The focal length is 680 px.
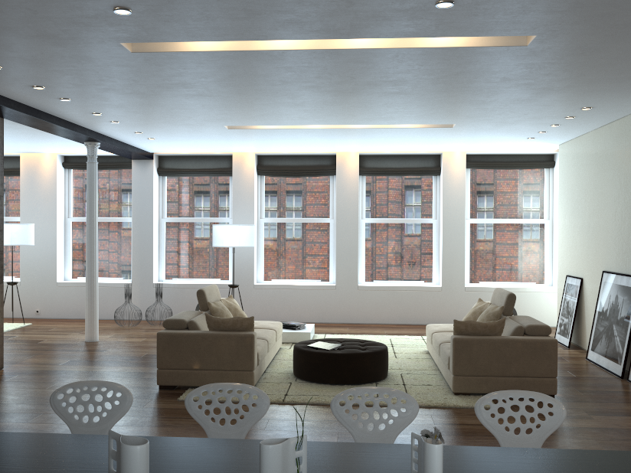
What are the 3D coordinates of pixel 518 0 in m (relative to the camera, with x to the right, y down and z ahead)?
(1.20, -1.41, 4.07)

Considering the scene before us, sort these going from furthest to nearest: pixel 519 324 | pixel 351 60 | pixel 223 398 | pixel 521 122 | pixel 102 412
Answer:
pixel 521 122 → pixel 519 324 → pixel 223 398 → pixel 351 60 → pixel 102 412

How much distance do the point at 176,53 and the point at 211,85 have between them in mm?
1139

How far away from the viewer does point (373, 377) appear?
715 centimetres

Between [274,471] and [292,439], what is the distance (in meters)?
0.13

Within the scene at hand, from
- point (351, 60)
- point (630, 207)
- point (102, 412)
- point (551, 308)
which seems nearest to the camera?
point (102, 412)

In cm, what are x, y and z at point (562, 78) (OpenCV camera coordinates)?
(221, -141, 612)

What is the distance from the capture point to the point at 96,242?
9.81 metres

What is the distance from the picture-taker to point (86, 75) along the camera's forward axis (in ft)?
19.8

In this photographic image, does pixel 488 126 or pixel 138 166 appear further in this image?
pixel 138 166

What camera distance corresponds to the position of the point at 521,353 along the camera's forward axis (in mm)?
6611

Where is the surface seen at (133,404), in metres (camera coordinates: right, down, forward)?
(-1.69, 1.56, 6.26)

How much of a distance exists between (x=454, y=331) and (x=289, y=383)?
180 centimetres

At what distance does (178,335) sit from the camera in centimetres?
682

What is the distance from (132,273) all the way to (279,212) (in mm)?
2885

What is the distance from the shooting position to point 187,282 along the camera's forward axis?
12441 millimetres

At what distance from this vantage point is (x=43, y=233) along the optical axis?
12.3m

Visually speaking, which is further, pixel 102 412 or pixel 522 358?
pixel 522 358

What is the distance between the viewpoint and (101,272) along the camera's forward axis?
41.2 feet

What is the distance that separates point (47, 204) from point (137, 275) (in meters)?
2.10

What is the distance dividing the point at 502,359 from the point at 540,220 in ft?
19.7

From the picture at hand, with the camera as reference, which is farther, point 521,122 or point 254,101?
point 521,122

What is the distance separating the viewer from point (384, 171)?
12095 millimetres
